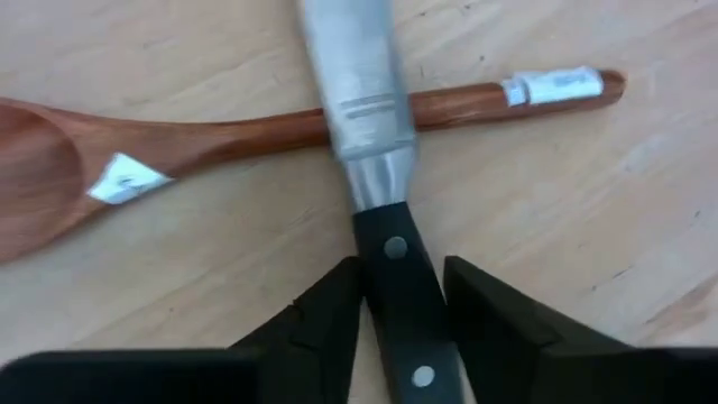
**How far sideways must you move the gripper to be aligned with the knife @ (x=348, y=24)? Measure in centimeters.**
left: 1.4 centimeters

